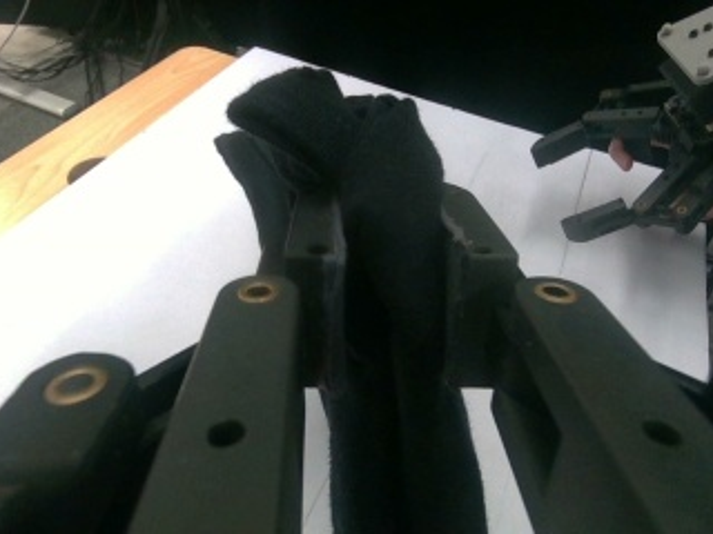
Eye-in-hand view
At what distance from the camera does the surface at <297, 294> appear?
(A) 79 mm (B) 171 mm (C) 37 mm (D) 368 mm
(A)
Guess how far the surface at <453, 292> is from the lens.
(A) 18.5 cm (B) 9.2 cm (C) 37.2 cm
(B)
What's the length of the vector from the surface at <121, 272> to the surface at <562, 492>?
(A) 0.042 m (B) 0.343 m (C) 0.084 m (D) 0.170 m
(B)
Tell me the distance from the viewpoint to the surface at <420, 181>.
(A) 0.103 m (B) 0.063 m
(A)
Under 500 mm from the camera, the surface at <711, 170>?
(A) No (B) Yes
(B)
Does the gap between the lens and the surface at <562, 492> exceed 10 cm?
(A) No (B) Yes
(A)
